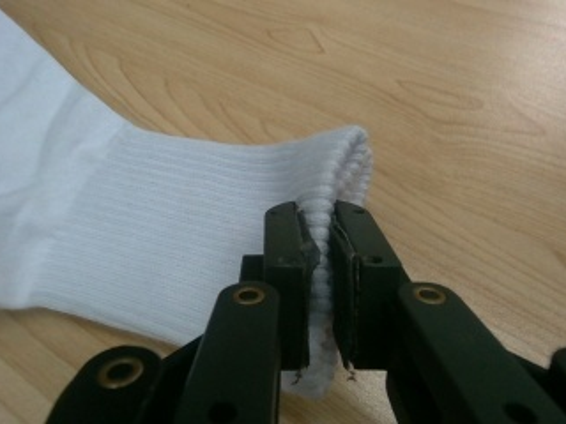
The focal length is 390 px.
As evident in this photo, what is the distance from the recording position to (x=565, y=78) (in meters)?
0.163

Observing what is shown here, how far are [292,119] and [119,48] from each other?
10.0 cm

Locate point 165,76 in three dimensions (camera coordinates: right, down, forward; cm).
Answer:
(-5.5, -6.4, 17.9)

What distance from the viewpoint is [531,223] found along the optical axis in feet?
0.441

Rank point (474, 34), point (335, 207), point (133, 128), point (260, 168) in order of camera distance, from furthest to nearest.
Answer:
1. point (474, 34)
2. point (133, 128)
3. point (260, 168)
4. point (335, 207)

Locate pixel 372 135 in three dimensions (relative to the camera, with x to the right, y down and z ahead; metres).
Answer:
(0.036, -0.031, 0.156)

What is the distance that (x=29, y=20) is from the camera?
0.207 metres

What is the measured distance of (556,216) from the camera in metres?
0.135

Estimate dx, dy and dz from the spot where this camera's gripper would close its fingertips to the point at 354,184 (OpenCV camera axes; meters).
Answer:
(0.016, -0.016, 0.018)

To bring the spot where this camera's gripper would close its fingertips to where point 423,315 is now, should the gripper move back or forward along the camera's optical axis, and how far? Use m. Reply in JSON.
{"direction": "back", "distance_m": 0.049}

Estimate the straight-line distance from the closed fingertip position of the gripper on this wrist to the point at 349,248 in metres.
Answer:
0.033

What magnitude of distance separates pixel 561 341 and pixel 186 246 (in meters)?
0.118

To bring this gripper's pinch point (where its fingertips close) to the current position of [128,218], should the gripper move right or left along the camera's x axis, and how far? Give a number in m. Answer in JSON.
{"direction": "left", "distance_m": 0.060}

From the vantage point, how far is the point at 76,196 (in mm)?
133

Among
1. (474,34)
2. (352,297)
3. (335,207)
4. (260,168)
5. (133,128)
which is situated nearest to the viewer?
(352,297)

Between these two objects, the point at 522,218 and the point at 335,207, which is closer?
the point at 335,207

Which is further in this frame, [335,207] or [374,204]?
[374,204]

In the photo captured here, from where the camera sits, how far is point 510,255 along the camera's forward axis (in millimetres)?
130

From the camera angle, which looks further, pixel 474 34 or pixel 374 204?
pixel 474 34

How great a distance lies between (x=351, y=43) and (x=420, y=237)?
0.335 ft

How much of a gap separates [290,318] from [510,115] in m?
0.136

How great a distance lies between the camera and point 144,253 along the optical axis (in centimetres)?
11.9

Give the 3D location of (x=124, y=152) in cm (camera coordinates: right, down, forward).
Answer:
(-6.0, -2.3, 14.6)

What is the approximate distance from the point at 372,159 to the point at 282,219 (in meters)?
0.071

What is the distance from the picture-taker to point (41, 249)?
117 mm

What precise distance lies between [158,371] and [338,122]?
0.419 feet

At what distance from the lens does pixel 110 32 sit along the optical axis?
0.648 ft
